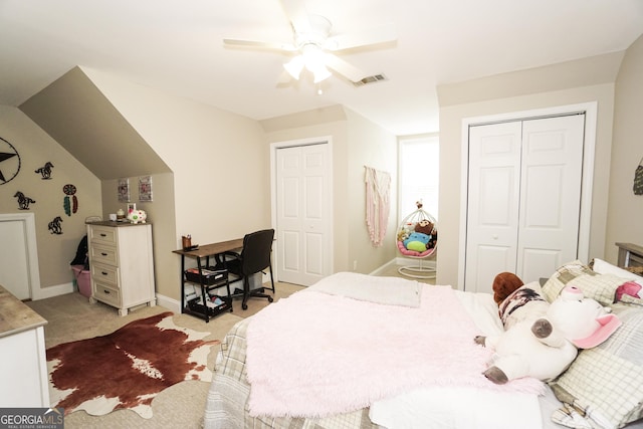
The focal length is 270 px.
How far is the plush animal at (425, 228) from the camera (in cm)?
456.6
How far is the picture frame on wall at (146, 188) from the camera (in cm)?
336.8
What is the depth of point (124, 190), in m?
3.662
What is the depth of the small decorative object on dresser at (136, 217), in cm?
324.8
